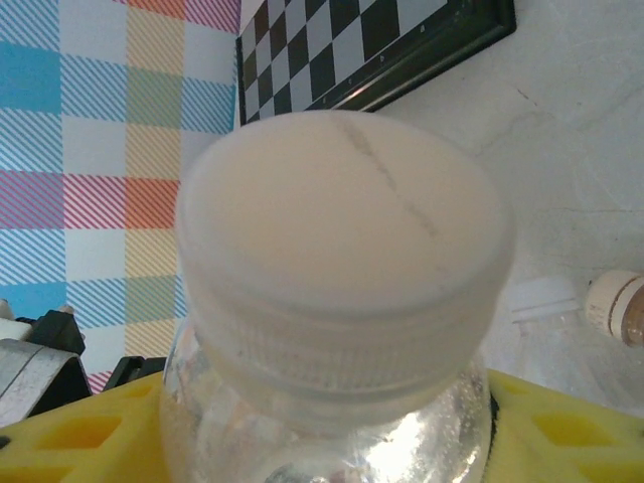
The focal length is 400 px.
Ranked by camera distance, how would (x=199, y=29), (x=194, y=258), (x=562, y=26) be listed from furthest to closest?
(x=199, y=29) → (x=562, y=26) → (x=194, y=258)

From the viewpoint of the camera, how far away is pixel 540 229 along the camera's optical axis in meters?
0.235

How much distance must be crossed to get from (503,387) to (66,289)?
71.9cm

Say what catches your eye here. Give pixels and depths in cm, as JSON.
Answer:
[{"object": "white cap", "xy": [342, 242], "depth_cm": 6.2}]

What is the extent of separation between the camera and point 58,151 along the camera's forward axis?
59.6cm

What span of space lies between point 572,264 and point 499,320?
0.196ft

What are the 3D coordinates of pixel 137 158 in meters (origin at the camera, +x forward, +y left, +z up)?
(0.655, 0.300, 0.141)

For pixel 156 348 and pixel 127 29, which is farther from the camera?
pixel 156 348

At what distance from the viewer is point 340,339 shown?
56mm

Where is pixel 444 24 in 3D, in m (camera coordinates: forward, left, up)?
(0.242, -0.079, 0.135)

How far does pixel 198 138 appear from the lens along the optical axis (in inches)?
27.53

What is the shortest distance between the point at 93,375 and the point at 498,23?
0.772 metres

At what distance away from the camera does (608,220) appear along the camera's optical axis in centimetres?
20.5

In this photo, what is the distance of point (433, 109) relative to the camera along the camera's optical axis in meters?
0.303

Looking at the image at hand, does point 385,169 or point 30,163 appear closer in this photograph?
point 385,169

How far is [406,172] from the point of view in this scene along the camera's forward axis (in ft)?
0.239

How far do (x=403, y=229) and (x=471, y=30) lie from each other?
0.769ft

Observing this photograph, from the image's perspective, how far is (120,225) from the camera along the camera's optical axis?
0.663 m
